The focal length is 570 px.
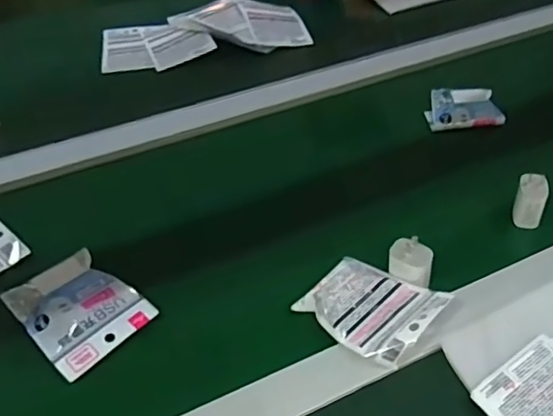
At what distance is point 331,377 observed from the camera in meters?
0.488

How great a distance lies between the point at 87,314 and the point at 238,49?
525mm

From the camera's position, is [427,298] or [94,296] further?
[94,296]

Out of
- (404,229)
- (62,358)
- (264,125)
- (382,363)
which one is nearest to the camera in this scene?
(382,363)

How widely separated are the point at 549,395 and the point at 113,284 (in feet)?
1.408

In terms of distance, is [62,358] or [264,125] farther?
[264,125]

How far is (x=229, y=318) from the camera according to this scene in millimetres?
629

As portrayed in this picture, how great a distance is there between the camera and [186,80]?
3.067ft

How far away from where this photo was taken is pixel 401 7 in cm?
103.9

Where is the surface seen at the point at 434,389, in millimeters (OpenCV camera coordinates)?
(135, 155, 459)

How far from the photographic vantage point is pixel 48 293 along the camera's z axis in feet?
1.924

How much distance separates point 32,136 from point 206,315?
0.391 metres

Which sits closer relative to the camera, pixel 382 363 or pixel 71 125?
pixel 382 363

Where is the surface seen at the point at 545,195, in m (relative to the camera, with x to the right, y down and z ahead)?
(0.293, -0.015, 0.589)

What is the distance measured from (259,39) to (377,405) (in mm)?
631

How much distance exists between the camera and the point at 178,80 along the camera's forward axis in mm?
932

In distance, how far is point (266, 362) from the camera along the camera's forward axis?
61.8 cm

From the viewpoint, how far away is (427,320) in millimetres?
488

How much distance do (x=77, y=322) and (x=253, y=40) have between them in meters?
0.533

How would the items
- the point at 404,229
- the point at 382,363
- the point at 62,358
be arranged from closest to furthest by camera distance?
1. the point at 382,363
2. the point at 62,358
3. the point at 404,229

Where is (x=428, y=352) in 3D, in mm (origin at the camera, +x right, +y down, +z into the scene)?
(136, 130, 487)

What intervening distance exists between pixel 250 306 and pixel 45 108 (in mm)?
453

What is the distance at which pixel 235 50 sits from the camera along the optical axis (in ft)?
3.099
